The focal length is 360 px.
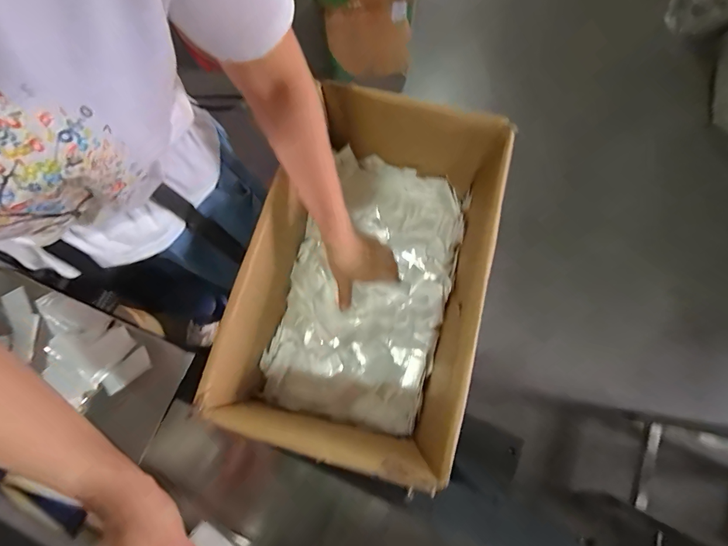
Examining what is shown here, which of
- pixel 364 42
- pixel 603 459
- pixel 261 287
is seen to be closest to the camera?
pixel 261 287

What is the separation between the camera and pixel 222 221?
0.529m

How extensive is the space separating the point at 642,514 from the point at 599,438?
219mm

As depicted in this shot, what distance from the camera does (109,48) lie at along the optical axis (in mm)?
196

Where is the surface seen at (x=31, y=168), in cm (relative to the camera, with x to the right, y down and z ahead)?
(-19.6, -6.2, 21.0)

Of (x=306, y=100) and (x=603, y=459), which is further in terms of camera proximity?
(x=603, y=459)

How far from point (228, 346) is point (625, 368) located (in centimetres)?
122.2

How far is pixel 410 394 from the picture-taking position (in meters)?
0.633

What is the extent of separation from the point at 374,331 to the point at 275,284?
0.199m

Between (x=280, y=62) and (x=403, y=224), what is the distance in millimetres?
383

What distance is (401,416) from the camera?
2.022 feet

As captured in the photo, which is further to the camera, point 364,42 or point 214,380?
point 364,42

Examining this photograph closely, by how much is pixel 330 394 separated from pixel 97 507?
13.56 inches

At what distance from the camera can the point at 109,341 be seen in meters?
0.488

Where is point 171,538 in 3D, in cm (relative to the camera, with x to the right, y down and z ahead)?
(-16.5, 22.7, 30.5)

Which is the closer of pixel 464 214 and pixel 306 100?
pixel 306 100

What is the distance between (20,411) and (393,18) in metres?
1.559

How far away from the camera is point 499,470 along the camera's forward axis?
0.973 metres

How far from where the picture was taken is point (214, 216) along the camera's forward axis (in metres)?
0.510

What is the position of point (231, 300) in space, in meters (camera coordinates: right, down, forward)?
(-0.171, 0.035, 0.459)

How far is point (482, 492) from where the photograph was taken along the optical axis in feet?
2.490

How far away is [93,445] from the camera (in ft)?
1.030

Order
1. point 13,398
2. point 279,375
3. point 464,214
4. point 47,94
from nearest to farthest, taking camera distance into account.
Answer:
point 47,94 < point 13,398 < point 279,375 < point 464,214
